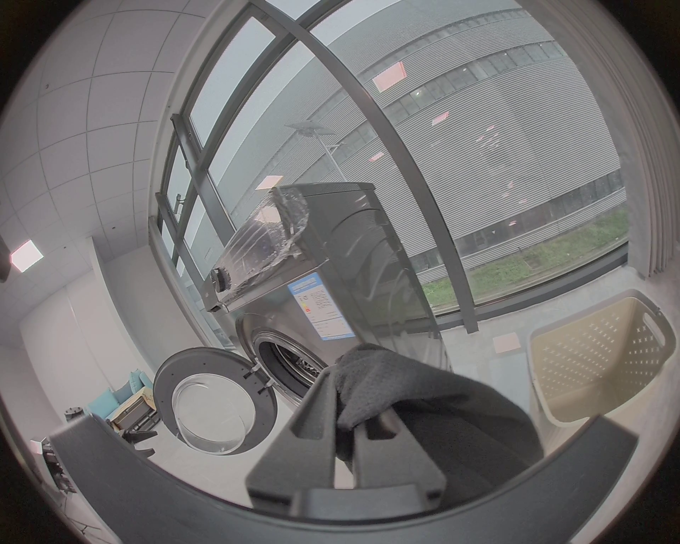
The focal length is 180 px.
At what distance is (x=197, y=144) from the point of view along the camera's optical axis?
133.4 centimetres

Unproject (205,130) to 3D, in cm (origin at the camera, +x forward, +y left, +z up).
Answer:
(123.9, 128.6, 134.2)

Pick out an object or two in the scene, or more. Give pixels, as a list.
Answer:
- ceiling lamp (26, 255)

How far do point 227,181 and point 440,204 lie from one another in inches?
64.69

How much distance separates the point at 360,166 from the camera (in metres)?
0.838

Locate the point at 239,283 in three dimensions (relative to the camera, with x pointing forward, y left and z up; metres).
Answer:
(0.343, 0.203, -0.025)

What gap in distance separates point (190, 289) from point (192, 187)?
6.637ft

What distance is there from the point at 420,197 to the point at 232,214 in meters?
1.568

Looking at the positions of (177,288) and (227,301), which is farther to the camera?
(177,288)

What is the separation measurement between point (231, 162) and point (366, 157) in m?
1.174

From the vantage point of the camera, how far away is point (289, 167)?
103.1 cm

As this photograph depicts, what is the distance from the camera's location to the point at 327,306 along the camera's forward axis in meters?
0.260

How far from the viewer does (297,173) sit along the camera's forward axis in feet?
3.362

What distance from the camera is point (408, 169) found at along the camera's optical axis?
2.189 ft

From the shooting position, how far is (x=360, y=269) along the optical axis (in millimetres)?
309

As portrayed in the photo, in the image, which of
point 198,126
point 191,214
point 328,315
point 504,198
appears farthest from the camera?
point 191,214

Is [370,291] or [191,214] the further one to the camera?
[191,214]

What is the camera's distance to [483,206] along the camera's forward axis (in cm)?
68.1
